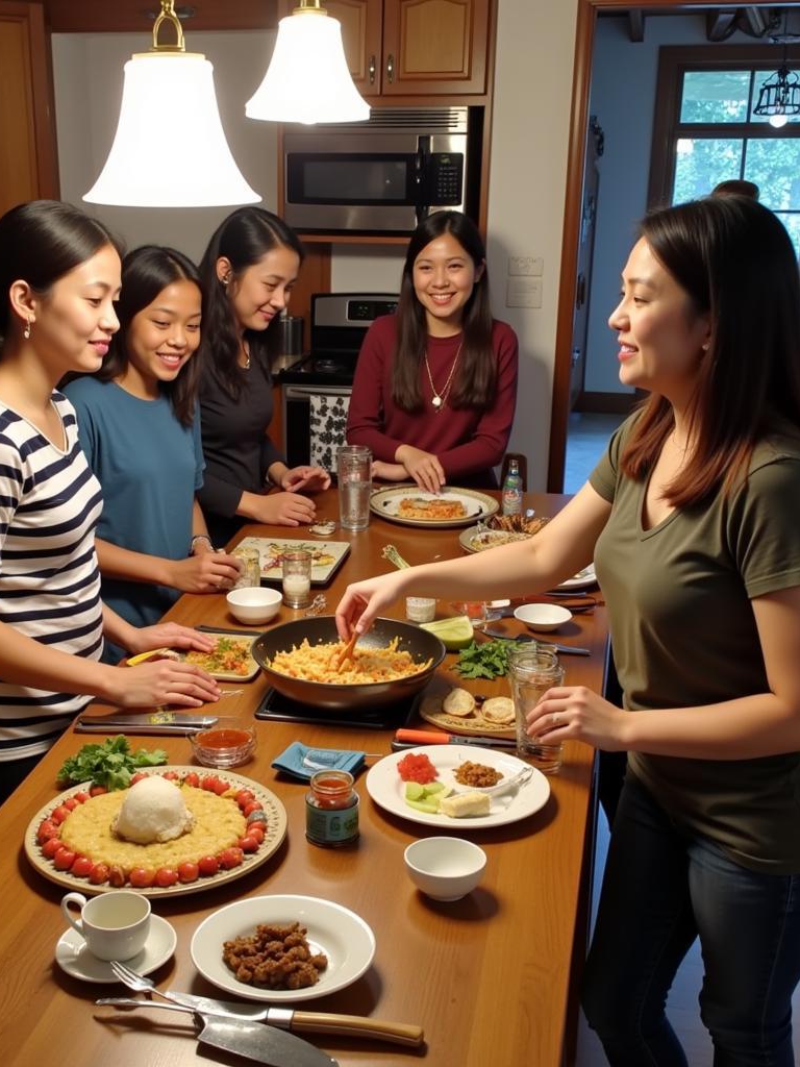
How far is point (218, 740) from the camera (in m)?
1.711
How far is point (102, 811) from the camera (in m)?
1.478
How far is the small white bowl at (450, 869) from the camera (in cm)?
141.5
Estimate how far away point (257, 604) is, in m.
2.266
